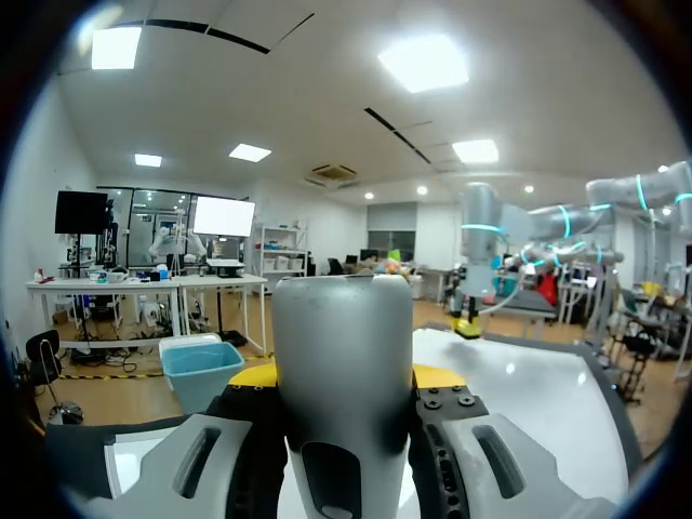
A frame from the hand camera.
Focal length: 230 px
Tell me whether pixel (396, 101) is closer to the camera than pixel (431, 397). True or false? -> False
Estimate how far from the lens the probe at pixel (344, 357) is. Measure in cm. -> 7 centimeters
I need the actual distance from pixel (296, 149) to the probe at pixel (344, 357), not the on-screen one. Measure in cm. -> 380 centimeters
